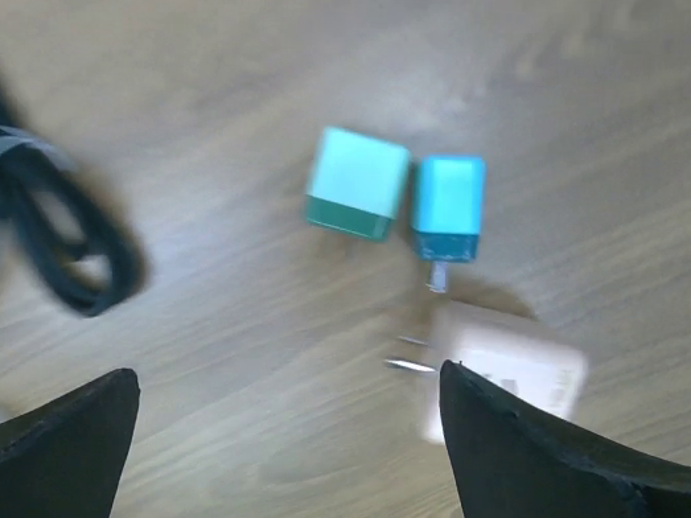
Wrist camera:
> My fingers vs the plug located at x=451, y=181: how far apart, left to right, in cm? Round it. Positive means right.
+7
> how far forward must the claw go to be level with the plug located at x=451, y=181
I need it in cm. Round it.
10
